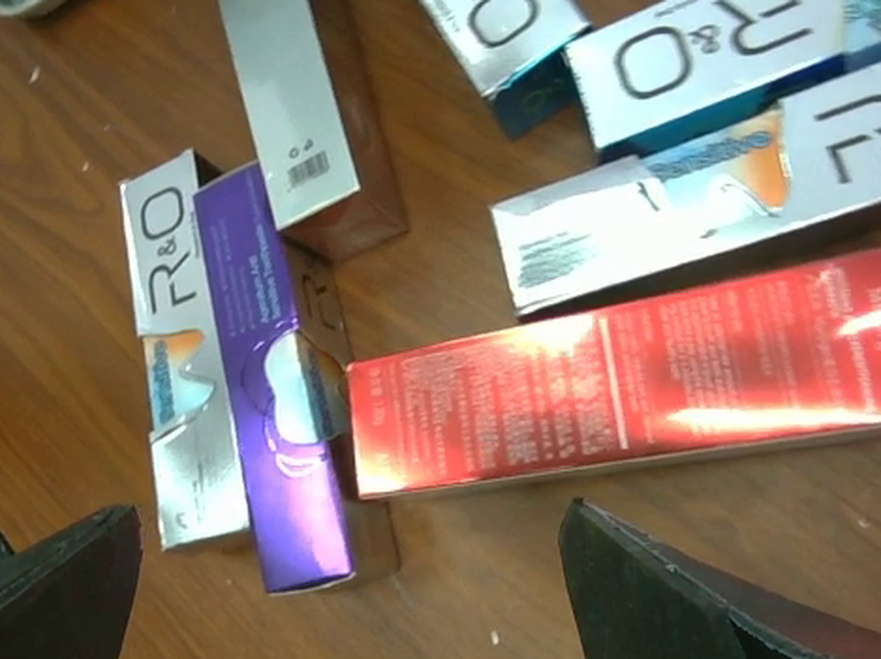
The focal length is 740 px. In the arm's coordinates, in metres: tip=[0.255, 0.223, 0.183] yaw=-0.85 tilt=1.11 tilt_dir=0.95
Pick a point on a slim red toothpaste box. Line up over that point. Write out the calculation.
Slim red toothpaste box: at (814, 352)
Going straight down, the gripper lands at: (526, 541)
Error right in the picture ~ 0.103 m
Error up in the picture ~ 0.057 m
Picture right, in the arm's axes = (cos(yaw), sin(yaw)) = (cos(-0.85), sin(-0.85)) = (0.660, -0.751)
Picture up, in the arm's axes = (-sin(yaw), cos(yaw)) = (0.751, 0.660)
Move = error right * picture right + error up * picture up = 0.103 * (0.660, -0.751) + 0.057 * (0.751, 0.660) = (0.111, -0.040) m
New position = tip + move = (0.255, 0.223) + (0.111, -0.040) = (0.366, 0.183) m
Distance to move = sqrt(0.111**2 + (-0.040)**2) = 0.118 m
Lined up already (within 0.02 m)? 0.118 >= 0.02, so no
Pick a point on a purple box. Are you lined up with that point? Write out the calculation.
Purple box: at (284, 340)
Going straight down, the gripper lands at: (526, 541)
Error right in the picture ~ -0.088 m
Error up in the picture ~ 0.082 m
Picture right, in the arm's axes = (cos(yaw), sin(yaw)) = (cos(-0.85), sin(-0.85)) = (0.660, -0.751)
Picture up, in the arm's axes = (-sin(yaw), cos(yaw)) = (0.751, 0.660)
Move = error right * picture right + error up * picture up = -0.088 * (0.660, -0.751) + 0.082 * (0.751, 0.660) = (0.004, 0.120) m
New position = tip + move = (0.255, 0.223) + (0.004, 0.120) = (0.259, 0.343) m
Distance to move = sqrt(0.004**2 + 0.120**2) = 0.120 m
Lined up (within 0.02 m)? 0.120 >= 0.02, so no
